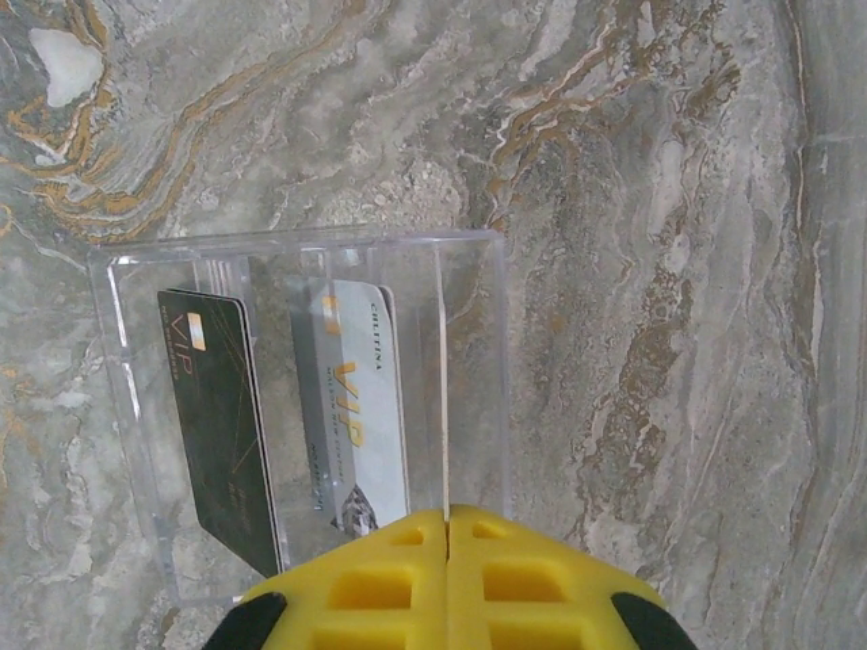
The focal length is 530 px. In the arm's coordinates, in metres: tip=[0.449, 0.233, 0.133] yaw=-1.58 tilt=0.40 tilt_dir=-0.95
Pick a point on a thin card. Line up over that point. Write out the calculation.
Thin card: at (206, 331)
Spot straight below the gripper: (376, 423)
Gap right in the image ≈ -0.041 m
Gap up in the image ≈ 0.023 m
Image right, in the arm's axes = (cos(yaw), sin(yaw)) = (cos(-1.58), sin(-1.58)) = (-0.009, -1.000)
Image up, in the arm's axes = (-sin(yaw), cos(yaw)) = (1.000, -0.009)
Move = gap right · image right + gap up · image up = -0.041 · (-0.009, -1.000) + 0.023 · (1.000, -0.009) = (0.023, 0.041) m
New position = tip + move = (0.449, 0.233) + (0.023, 0.041) = (0.472, 0.274) m
Distance to move = √(0.023² + 0.041²) = 0.047 m
Lined up to begin with (within 0.02 m)? 0.047 ≥ 0.02, so no
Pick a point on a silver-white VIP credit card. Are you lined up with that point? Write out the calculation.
Silver-white VIP credit card: at (344, 339)
Spot straight below the gripper: (376, 423)
Gap right in the image ≈ -0.005 m
Gap up in the image ≈ 0.020 m
Image right, in the arm's axes = (cos(yaw), sin(yaw)) = (cos(-1.58), sin(-1.58)) = (-0.009, -1.000)
Image up, in the arm's axes = (-sin(yaw), cos(yaw)) = (1.000, -0.009)
Move = gap right · image right + gap up · image up = -0.005 · (-0.009, -1.000) + 0.020 · (1.000, -0.009) = (0.020, 0.005) m
New position = tip + move = (0.449, 0.233) + (0.020, 0.005) = (0.469, 0.238) m
Distance to move = √(0.020² + 0.005²) = 0.021 m
Lined up (within 0.02 m)? 0.021 ≥ 0.02, so no
